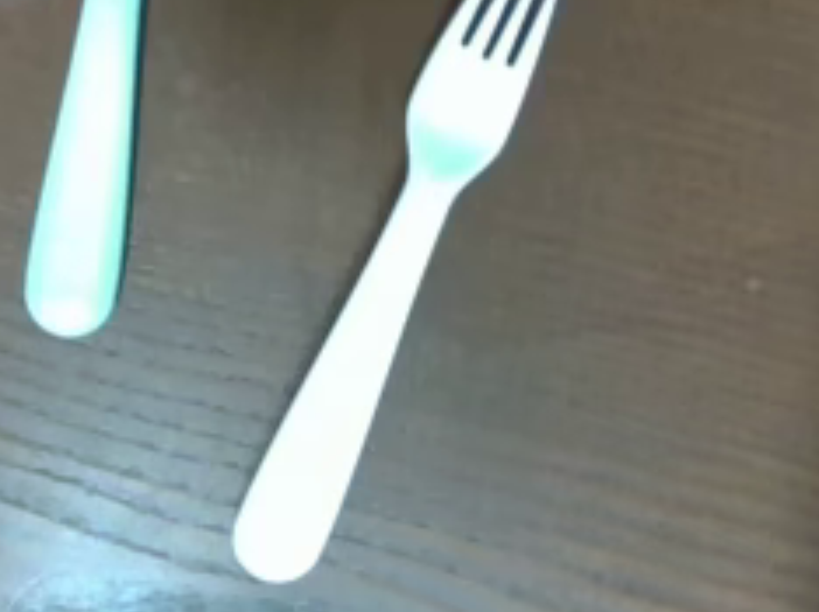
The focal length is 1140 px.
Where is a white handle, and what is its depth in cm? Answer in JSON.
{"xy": [302, 477], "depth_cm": 28.0}
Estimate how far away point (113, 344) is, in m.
0.28
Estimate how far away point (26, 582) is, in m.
0.28
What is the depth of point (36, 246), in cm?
27.7
